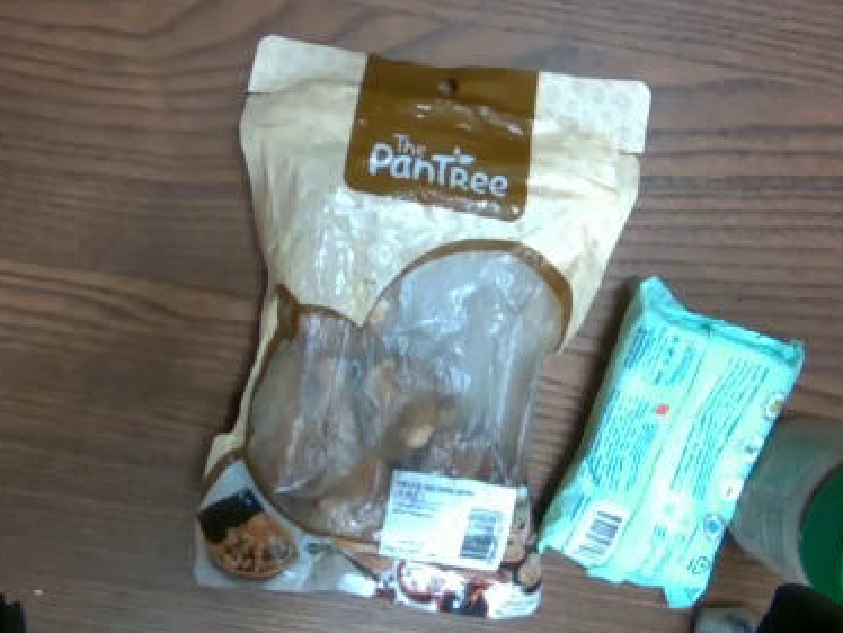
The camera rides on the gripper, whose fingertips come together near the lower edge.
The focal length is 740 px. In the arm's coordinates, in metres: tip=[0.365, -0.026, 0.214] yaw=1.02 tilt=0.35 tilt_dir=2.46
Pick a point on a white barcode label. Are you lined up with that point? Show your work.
White barcode label: at (449, 514)
Spot straight below the gripper: (339, 403)
Error right in the picture: about 0.044 m
Error up in the picture: about -0.042 m
Picture right, in the arm's axes = (cos(yaw), sin(yaw)) = (cos(1.02), sin(1.02)) = (0.523, 0.852)
Picture up, in the arm's axes = (-sin(yaw), cos(yaw)) = (-0.852, 0.523)
Move = error right * picture right + error up * picture up = 0.044 * (0.523, 0.852) + (-0.042) * (-0.852, 0.523) = (0.059, 0.016) m
Goal = tip + move = (0.365, -0.026) + (0.059, 0.016) = (0.424, -0.010) m
Distance to move = sqrt(0.059^2 + 0.016^2) = 0.061 m
Lined up (within 0.02 m)? 0.061 >= 0.02, so no
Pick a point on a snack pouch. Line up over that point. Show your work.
Snack pouch: at (445, 176)
Spot straight below the gripper: (339, 403)
Error right in the picture: about 0.040 m
Error up in the picture: about 0.087 m
Picture right, in the arm's axes = (cos(yaw), sin(yaw)) = (cos(1.02), sin(1.02)) = (0.523, 0.852)
Picture up, in the arm's axes = (-sin(yaw), cos(yaw)) = (-0.852, 0.523)
Move = error right * picture right + error up * picture up = 0.040 * (0.523, 0.852) + 0.087 * (-0.852, 0.523) = (-0.053, 0.080) m
Goal = tip + move = (0.365, -0.026) + (-0.053, 0.080) = (0.312, 0.054) m
Distance to move = sqrt((-0.053)^2 + 0.080^2) = 0.096 m
Lined up already (within 0.02 m)? 0.096 >= 0.02, so no
